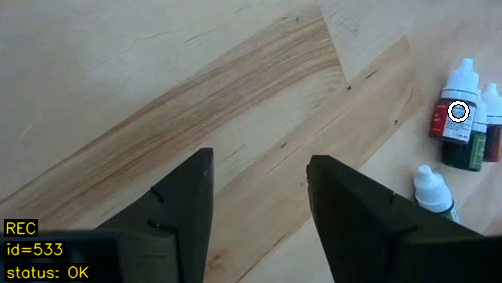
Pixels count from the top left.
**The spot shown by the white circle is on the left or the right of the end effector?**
right

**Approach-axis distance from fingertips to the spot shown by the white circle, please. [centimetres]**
7.2 cm

